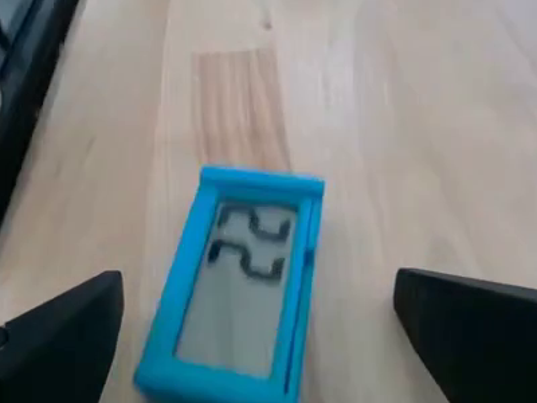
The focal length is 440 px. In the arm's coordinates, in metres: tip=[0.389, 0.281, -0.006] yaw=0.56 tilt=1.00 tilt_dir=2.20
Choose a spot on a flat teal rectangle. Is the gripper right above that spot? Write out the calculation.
Flat teal rectangle: pixel (239, 292)
Spot straight below the gripper: (266, 290)
Error right in the picture ≈ -0.006 m
Error up in the picture ≈ -0.001 m
Picture right, in the arm's axes = (cos(yaw), sin(yaw)) = (cos(0.56), sin(0.56)) = (0.847, 0.531)
Picture up, in the arm's axes = (-sin(yaw), cos(yaw)) = (-0.531, 0.847)
Move = error right × picture right + error up × picture up = -0.006 × (0.847, 0.531) + (-0.001) × (-0.531, 0.847) = (-0.005, -0.004) m
New position = tip + move = (0.389, 0.281) + (-0.005, -0.004) = (0.384, 0.277) m
Distance to move = √((-0.005)² + (-0.004)²) = 0.006 m
Lined up (within 0.02 m)? 0.006 < 0.02, so yes
